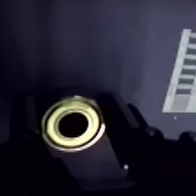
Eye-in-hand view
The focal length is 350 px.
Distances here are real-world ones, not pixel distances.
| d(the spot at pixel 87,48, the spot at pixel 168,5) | 4.7 cm |
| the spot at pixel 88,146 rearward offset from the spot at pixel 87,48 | 3.2 cm |
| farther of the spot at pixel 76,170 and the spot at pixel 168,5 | the spot at pixel 76,170 |
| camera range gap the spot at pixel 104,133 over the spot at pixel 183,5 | 3.0 cm |
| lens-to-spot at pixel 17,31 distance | 15.9 cm |
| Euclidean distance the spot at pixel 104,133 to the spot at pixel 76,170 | 3.0 cm |
